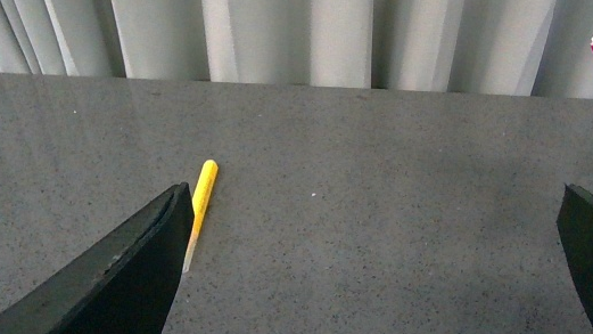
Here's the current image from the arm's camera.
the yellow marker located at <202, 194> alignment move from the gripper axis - 13 cm left; 23 cm down.
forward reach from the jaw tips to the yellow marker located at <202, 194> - 27 cm.
